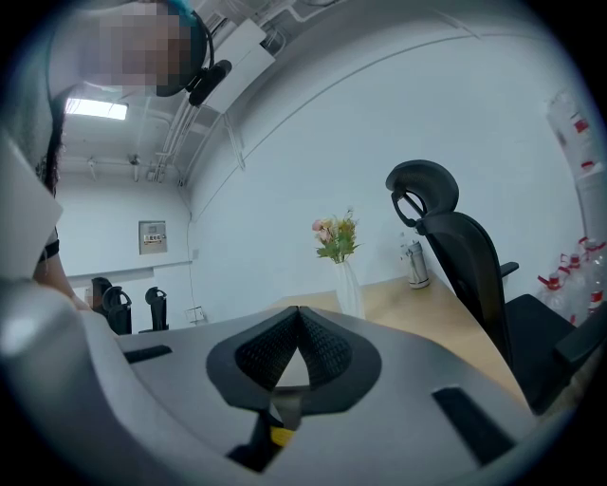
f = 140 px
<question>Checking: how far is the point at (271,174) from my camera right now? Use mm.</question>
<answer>about 1116 millimeters</answer>
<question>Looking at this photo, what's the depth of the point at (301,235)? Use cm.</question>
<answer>about 98.9 centimeters</answer>
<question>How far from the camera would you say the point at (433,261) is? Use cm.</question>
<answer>about 53.9 centimeters</answer>
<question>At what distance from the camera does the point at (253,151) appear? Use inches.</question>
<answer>about 48.6 inches</answer>
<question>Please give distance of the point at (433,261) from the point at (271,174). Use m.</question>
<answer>about 1.233 meters</answer>
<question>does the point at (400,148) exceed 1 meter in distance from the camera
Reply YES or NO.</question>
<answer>NO</answer>
